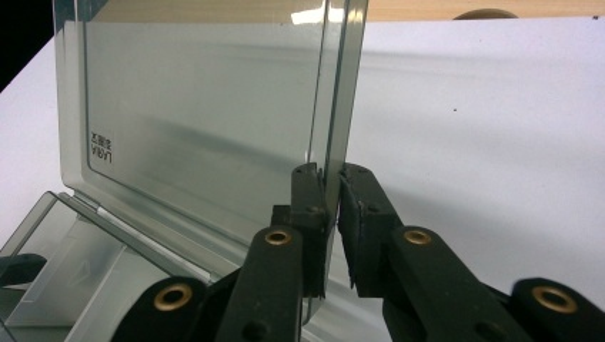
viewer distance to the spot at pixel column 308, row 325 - 143 millimetres
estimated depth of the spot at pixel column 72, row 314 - 181 millimetres
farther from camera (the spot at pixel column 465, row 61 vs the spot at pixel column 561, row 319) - The spot at pixel column 465, row 61
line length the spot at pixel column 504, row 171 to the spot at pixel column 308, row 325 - 115 millimetres
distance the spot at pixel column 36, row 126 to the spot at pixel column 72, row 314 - 259 millimetres
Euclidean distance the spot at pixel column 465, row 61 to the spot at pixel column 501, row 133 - 50 millimetres
